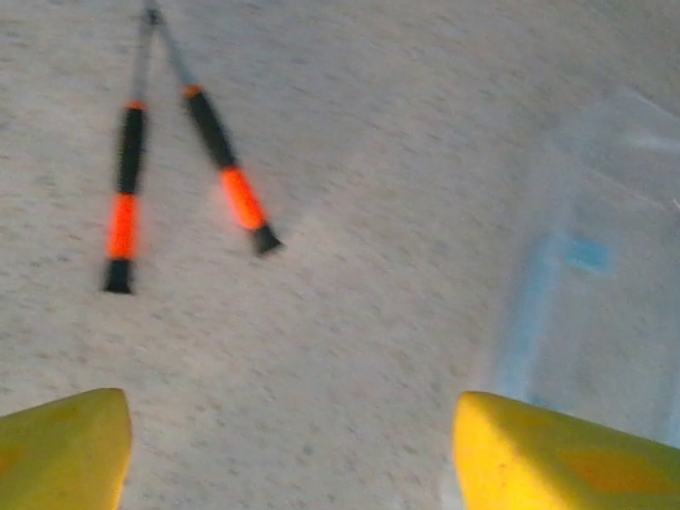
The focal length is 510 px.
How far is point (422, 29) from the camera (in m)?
0.310
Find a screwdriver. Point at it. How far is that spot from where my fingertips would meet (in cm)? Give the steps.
Where the fingertips would meet: pixel (289, 418), depth ≈ 9.3 cm
Screwdriver: pixel (247, 208), depth ≈ 26.0 cm
Forward = object depth - fingertip depth = 26.0 - 9.3 = 16.7 cm
Right of the fingertips ≈ -2.0 cm
Down from the fingertips ≈ -4.7 cm
Straight-line distance = sqrt(forward^2 + right^2 + down^2) = sqrt(16.7^2 + (-2.0)^2 + (-4.7)^2) = 17.5 cm
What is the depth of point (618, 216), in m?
0.346
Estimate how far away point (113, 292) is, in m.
0.238
